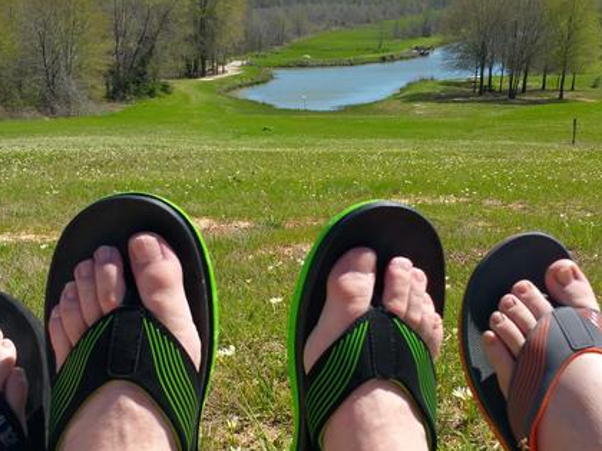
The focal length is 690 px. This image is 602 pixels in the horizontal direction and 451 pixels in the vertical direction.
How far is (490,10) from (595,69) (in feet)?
37.1

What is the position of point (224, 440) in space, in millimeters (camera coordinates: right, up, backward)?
(-240, -670, -2149)

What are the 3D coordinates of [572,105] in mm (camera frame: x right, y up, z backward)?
(17944, 7961, -46233)

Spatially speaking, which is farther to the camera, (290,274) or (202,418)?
(290,274)

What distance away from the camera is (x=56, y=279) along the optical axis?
2361 millimetres

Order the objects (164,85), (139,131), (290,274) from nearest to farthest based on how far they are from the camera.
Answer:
(290,274) < (139,131) < (164,85)

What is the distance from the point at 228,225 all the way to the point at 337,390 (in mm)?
4498

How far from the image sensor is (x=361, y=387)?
1.89 m

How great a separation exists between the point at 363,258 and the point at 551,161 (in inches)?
507

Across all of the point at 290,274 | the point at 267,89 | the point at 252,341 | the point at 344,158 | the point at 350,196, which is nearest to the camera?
the point at 252,341

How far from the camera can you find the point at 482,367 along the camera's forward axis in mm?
2253

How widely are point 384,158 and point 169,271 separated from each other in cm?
1268

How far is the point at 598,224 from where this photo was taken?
6034 mm

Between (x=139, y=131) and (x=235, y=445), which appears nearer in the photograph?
(x=235, y=445)

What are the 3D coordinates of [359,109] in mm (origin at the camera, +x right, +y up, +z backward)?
(4191, 8416, -50324)

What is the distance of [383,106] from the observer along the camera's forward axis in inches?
2001

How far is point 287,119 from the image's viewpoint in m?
37.3

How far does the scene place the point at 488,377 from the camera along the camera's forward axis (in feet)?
7.28

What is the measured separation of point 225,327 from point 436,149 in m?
16.3

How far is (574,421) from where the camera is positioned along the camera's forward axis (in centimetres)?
173

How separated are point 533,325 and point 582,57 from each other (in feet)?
202

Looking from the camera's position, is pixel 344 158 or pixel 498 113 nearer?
pixel 344 158

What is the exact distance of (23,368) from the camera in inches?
87.4
